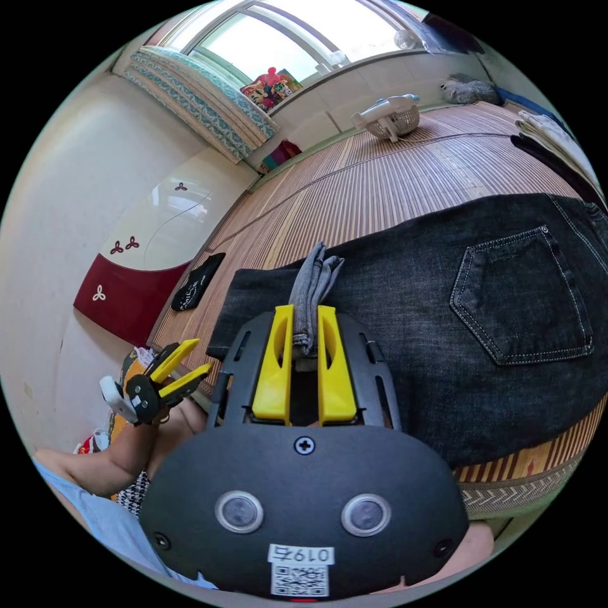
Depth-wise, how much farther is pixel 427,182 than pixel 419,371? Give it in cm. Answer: Roughly 14.0 centimeters farther from the camera.
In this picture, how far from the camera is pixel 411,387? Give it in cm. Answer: Roughly 19.0 centimeters from the viewpoint.
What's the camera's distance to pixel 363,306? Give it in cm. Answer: That's 29.8 centimeters.
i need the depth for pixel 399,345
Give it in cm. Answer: It's about 22.9 centimeters away.
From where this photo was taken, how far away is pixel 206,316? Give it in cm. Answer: Pixel 206,316 sits about 74.5 centimeters away.
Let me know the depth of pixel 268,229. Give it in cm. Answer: I'd estimate 75.9 centimeters.
